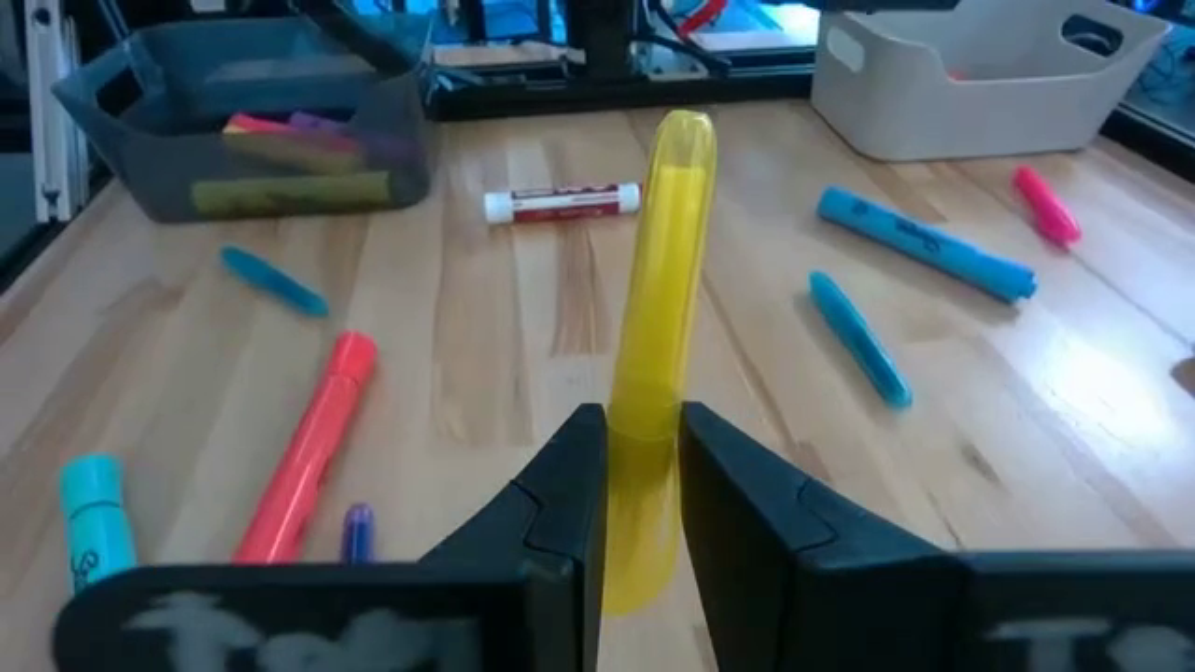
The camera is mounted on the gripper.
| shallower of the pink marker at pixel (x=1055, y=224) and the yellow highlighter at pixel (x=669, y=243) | the yellow highlighter |
